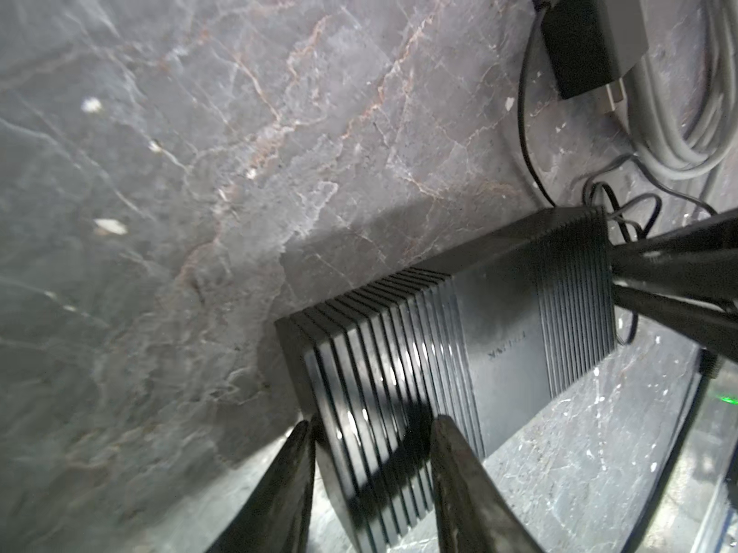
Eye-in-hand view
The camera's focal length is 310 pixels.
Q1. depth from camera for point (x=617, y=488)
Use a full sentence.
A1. In this image, the depth of point (x=617, y=488) is roughly 9 in.

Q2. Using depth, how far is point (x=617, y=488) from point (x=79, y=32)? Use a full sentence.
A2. distance from point (x=617, y=488) to point (x=79, y=32) is roughly 14 in

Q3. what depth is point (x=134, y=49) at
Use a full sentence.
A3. The range from the camera to point (x=134, y=49) is 3 in.

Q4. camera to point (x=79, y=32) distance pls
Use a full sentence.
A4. From the viewpoint of this photo, point (x=79, y=32) is 3 in away.

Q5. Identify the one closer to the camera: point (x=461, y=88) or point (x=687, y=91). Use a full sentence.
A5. Of point (x=461, y=88) and point (x=687, y=91), the lower depth value goes to point (x=461, y=88).

